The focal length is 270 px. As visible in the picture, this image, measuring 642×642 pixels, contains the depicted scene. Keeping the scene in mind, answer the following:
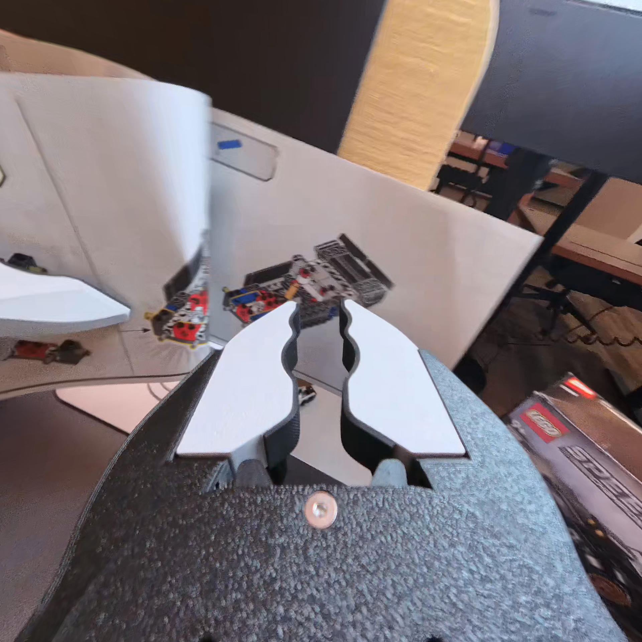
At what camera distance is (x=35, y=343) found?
128mm

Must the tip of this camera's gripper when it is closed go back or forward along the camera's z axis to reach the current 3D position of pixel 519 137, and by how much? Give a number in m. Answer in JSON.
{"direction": "forward", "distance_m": 0.052}

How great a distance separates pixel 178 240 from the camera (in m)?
0.123

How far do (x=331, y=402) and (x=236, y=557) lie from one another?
322mm

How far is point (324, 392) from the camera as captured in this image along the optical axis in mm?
368

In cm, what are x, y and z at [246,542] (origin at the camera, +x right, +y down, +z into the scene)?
(-1.3, 3.7, 4.5)

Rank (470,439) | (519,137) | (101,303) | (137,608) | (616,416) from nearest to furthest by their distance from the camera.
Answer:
(137,608) < (470,439) < (101,303) < (519,137) < (616,416)

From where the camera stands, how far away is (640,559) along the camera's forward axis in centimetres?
20.9

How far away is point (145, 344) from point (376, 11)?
18.5 cm

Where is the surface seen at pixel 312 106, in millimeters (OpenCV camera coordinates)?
(-4, -104, 130)

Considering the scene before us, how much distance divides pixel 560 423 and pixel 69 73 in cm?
40.9

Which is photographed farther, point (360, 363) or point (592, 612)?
point (360, 363)

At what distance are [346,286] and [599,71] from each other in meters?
0.213

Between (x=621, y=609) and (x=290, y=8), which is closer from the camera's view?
(x=290, y=8)

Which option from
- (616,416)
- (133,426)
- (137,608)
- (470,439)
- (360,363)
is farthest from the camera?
(133,426)

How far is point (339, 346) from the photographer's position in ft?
0.524

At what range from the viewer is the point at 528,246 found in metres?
0.119

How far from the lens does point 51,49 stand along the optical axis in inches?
5.22

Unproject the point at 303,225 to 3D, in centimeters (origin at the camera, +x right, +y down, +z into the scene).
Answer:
(-1.0, -5.1, 14.4)

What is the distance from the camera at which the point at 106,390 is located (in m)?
0.299

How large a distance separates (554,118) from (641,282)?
136.4 centimetres

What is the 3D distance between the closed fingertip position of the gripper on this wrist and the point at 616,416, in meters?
0.280

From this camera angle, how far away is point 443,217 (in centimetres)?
12.5

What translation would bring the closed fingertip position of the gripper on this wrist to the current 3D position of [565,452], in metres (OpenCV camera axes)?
(0.216, 0.124, 0.094)

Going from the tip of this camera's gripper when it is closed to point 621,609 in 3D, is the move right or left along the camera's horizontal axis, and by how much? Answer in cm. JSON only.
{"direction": "right", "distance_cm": 25.7}

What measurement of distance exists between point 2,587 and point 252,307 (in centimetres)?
26.3

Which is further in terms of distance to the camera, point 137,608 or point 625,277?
point 625,277
